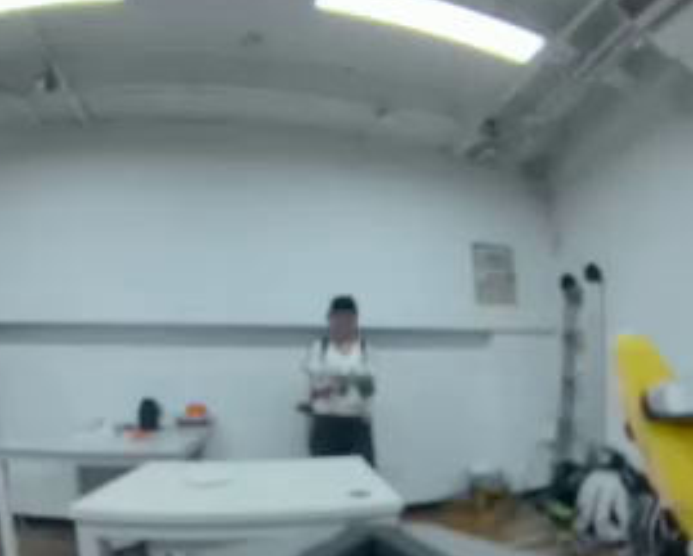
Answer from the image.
Tell me the distance from the viewpoint to the point at column 161, row 415. Answer in metres. Number only.
=> 2.47
5 m — is the point at column 27, row 227 closer than that to the camera?
=> yes
The point at column 377, row 400: how much farther than the point at column 227, row 474? Answer in metres. Number only.
=> 1.68
For this image, determine the depth of the point at column 658, row 52. Answer in metres. Number only.
=> 2.15
Give me the depth of the point at column 258, row 281. Answer in metres. Number only.
=> 2.77
